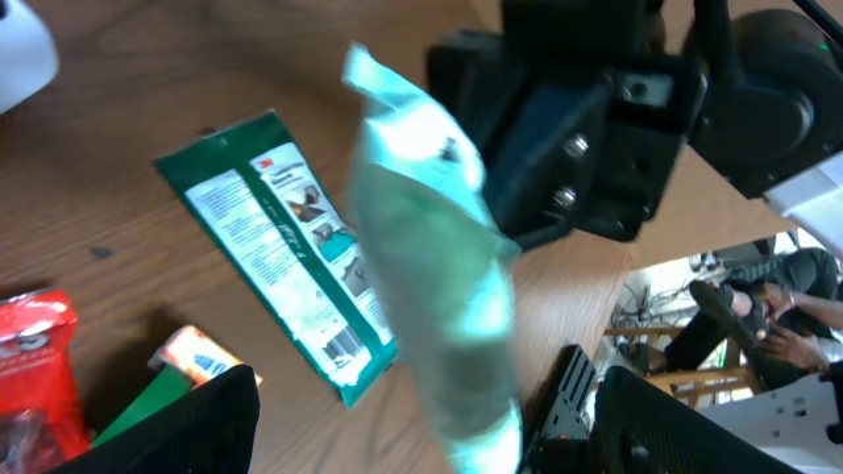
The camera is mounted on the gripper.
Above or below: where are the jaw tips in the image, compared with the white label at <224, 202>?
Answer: below
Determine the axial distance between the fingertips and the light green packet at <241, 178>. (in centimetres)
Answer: 34.3 cm
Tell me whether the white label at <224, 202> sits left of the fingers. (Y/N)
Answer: Y
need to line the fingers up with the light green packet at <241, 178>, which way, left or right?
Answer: left
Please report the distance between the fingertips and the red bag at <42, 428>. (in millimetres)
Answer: 312 mm
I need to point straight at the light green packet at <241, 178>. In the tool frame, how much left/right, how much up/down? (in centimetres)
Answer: 18.5 cm to the left and 6.4 cm down
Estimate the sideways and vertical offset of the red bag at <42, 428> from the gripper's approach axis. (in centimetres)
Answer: 24.3 cm to the left and 15.6 cm down
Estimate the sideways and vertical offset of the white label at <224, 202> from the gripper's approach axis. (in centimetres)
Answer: 19.5 cm to the left and 8.0 cm down
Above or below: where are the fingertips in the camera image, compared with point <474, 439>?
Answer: above
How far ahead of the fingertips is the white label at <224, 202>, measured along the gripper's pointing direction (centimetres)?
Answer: 31.6 cm
